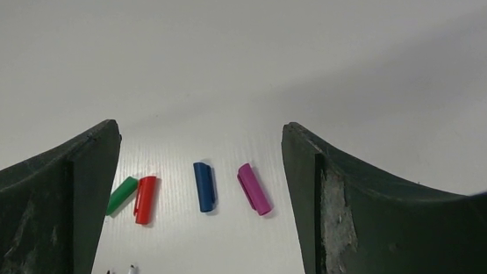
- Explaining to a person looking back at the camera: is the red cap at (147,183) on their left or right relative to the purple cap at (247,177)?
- Right.
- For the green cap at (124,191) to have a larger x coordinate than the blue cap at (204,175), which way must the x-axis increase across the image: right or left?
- Left.
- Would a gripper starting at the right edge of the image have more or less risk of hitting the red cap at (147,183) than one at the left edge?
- Less.
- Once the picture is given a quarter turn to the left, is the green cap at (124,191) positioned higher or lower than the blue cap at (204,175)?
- Lower.
